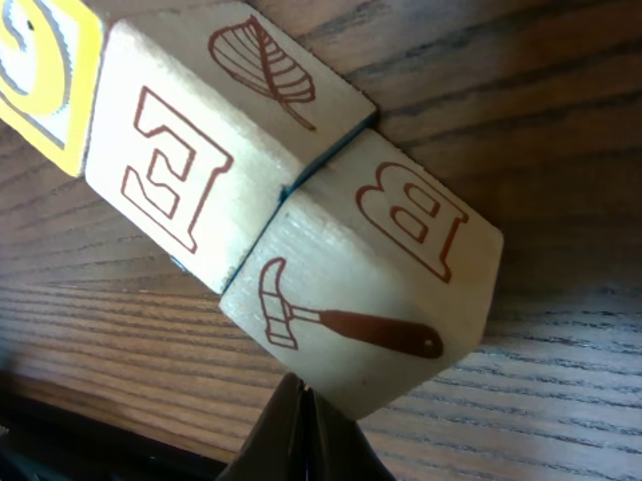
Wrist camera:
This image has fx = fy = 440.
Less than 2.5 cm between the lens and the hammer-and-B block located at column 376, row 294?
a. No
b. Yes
a
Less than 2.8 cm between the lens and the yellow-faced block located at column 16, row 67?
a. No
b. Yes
a
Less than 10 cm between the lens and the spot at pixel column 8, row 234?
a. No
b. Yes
a
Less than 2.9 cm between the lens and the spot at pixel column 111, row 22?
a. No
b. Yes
a
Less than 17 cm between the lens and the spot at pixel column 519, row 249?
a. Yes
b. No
a
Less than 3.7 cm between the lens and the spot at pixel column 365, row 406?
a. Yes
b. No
b
